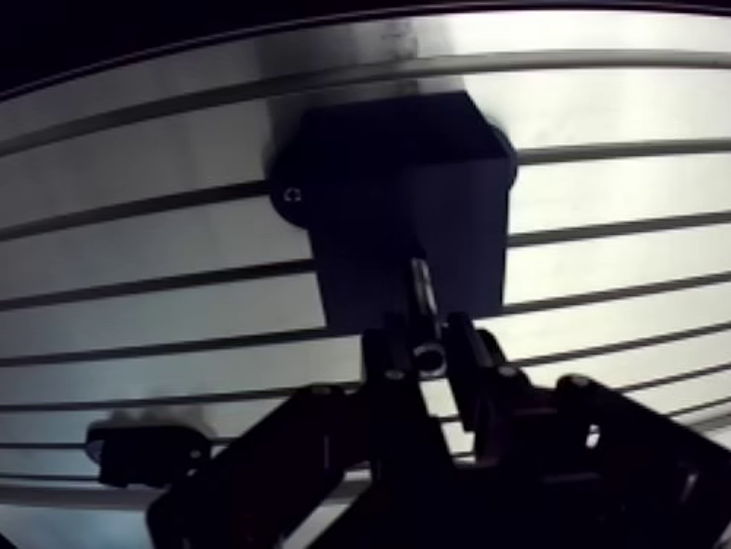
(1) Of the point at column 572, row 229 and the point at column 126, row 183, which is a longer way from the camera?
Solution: the point at column 572, row 229
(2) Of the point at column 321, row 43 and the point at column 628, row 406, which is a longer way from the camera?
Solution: the point at column 321, row 43
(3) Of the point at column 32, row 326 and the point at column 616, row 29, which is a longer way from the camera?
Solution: the point at column 32, row 326
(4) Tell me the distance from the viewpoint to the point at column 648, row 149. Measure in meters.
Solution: about 0.268 m
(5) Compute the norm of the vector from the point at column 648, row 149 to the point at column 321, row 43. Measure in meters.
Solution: about 0.179 m
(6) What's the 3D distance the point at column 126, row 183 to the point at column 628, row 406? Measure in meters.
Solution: about 0.239 m
